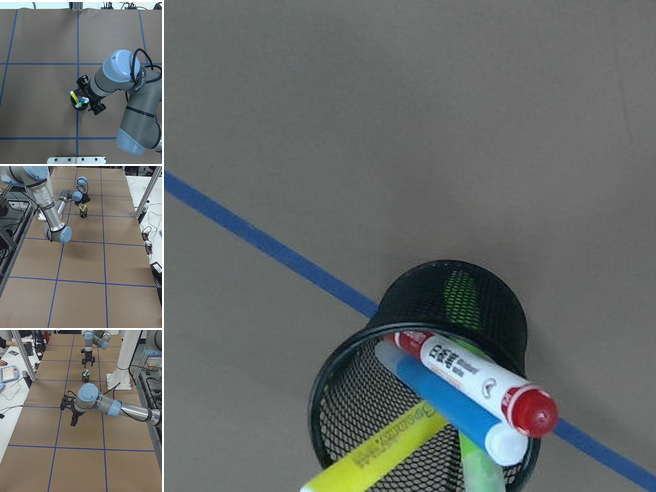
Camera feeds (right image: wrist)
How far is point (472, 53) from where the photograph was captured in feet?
0.89

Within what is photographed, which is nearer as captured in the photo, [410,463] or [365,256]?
[410,463]

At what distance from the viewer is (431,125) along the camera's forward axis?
282mm

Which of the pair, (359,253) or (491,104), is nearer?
(491,104)

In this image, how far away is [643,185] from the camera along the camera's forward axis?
26.9 cm

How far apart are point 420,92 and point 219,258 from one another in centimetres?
14.4

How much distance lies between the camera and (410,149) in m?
0.29

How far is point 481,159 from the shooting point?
0.922ft

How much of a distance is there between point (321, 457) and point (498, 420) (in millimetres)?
80

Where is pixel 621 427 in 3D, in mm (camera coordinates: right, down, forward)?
(115, 99, 300)

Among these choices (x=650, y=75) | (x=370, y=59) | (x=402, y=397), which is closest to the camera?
(x=650, y=75)

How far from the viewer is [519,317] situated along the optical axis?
0.29 metres

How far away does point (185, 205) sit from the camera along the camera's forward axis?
1.037 ft

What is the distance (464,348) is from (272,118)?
0.16m

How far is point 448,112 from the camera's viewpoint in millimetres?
279

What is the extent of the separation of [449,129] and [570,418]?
169 millimetres

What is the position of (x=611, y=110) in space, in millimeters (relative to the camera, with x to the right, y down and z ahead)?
(95, -64, 264)

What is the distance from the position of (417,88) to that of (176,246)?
16.0cm

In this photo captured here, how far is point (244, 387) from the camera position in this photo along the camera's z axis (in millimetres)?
337

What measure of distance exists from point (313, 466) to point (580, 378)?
168 millimetres

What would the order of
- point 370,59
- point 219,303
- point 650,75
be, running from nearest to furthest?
1. point 650,75
2. point 370,59
3. point 219,303

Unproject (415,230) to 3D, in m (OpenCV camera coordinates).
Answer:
(0.003, -0.008, 0.296)

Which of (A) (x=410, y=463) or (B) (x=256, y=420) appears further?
(B) (x=256, y=420)
